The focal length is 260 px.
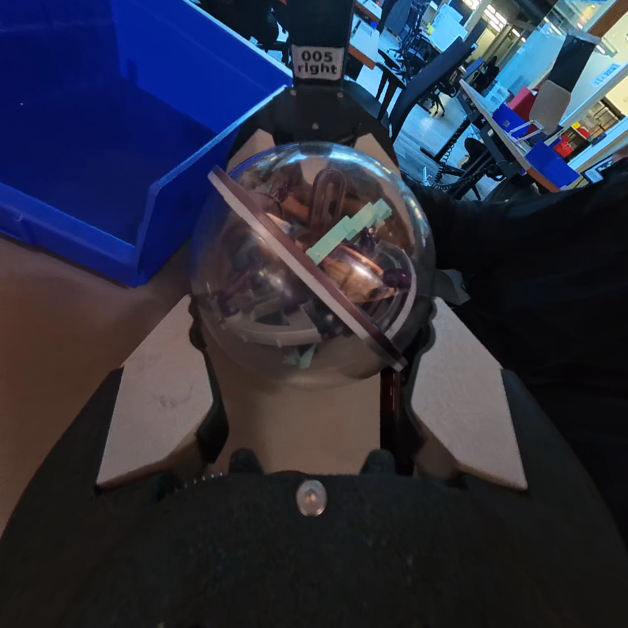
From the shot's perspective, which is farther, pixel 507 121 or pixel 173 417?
pixel 507 121

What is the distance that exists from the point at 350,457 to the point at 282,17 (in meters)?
2.07

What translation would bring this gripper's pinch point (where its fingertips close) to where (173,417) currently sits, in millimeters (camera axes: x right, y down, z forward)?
(-36, 42, -84)

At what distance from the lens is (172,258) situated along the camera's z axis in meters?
0.23

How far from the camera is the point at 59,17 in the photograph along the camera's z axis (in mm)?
244

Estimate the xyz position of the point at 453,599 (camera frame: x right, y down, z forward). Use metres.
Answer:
(0.021, 0.042, 0.039)

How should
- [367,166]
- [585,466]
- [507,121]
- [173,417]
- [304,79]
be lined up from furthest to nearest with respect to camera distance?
[507,121]
[585,466]
[304,79]
[367,166]
[173,417]

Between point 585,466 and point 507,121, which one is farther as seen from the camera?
point 507,121

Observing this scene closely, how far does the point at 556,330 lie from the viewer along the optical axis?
0.30 m

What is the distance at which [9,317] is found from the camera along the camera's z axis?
0.536 feet

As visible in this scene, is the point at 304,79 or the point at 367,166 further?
the point at 304,79

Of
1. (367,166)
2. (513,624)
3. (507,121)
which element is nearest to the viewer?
(513,624)

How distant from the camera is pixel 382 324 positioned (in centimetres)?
11.0

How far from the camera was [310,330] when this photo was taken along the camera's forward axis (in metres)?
0.11

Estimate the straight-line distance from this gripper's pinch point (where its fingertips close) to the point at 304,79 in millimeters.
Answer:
195

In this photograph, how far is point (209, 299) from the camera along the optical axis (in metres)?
0.12

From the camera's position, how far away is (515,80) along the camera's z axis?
4.54m

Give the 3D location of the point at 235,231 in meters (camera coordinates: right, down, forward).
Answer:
(-0.032, -0.034, 0.110)

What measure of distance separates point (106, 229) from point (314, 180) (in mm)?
201

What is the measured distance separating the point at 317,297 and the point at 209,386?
0.162 ft

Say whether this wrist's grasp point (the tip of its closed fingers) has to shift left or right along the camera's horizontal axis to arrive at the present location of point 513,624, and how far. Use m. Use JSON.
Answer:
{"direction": "right", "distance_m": 0.028}

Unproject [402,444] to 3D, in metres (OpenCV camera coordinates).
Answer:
(0.025, 0.037, 0.075)

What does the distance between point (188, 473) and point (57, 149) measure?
323 millimetres

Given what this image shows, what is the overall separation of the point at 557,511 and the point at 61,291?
0.27m

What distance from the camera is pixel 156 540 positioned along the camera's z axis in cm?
4.5

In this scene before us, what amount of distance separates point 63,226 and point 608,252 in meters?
0.50

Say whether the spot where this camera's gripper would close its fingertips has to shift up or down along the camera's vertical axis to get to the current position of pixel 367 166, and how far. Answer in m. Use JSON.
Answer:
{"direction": "up", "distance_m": 0.056}
